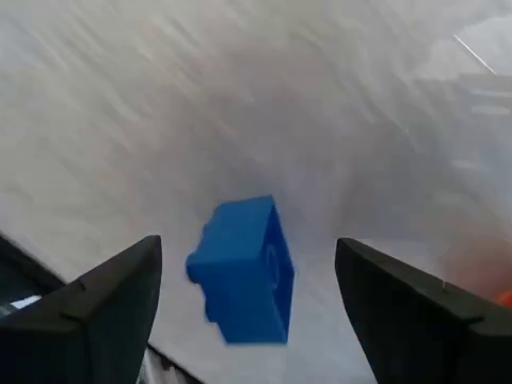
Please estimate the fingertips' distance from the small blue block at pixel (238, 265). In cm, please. From the fingertips, the distance to the small blue block at pixel (238, 265) comes to 2.3 centimeters.
